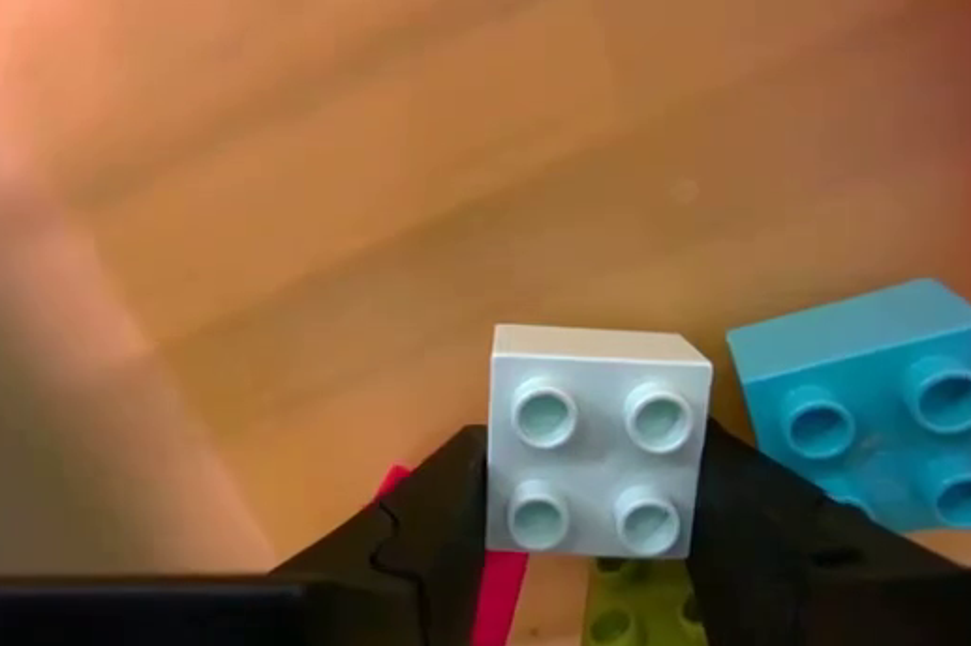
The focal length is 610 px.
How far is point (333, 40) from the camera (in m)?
0.102
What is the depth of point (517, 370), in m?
0.087
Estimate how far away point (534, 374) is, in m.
0.086
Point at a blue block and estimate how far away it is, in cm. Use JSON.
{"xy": [872, 382], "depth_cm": 8.2}
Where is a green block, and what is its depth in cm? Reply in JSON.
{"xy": [641, 635], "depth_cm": 10.8}
